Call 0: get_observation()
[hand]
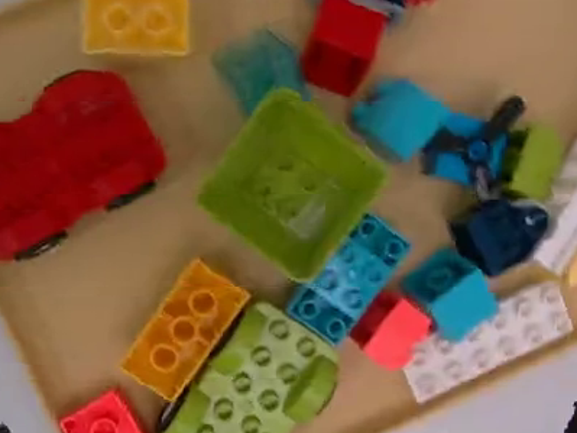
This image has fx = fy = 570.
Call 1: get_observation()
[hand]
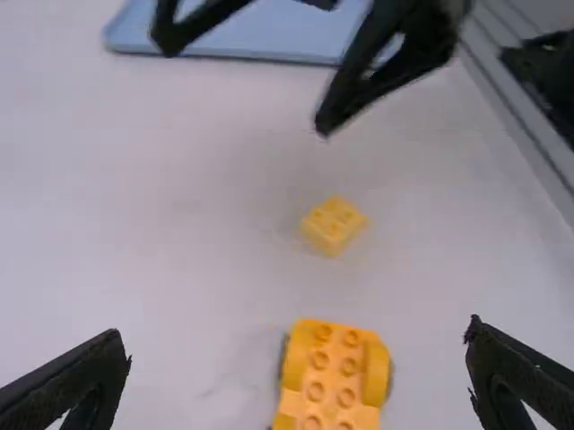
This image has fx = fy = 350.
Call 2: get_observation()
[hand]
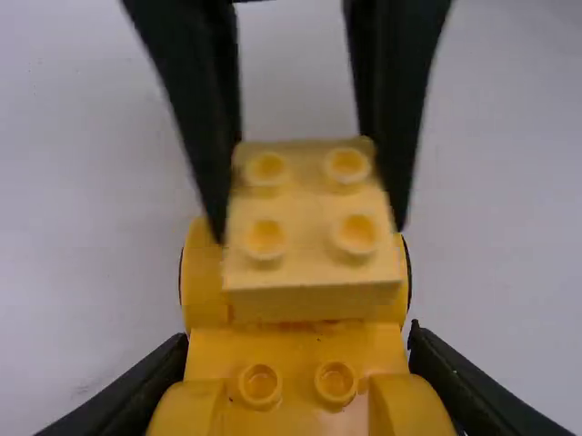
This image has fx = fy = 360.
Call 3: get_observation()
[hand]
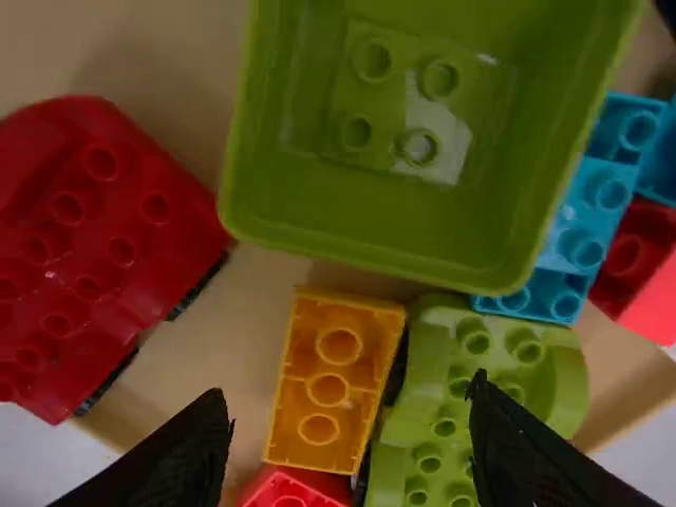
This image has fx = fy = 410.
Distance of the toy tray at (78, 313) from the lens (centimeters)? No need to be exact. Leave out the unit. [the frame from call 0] 28
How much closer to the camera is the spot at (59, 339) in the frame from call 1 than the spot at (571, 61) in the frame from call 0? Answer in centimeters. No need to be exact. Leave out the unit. 10
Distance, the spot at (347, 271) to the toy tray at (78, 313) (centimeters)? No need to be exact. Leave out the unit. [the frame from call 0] 14
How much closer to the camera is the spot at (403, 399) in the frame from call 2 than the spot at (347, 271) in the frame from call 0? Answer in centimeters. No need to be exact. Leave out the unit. 21
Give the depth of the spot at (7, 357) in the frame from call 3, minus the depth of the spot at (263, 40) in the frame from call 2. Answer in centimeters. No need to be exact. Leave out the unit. -10
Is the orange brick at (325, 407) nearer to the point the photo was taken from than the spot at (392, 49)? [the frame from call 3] No
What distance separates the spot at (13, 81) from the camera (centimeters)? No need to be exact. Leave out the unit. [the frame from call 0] 28
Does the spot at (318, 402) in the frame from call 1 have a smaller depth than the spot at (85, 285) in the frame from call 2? No
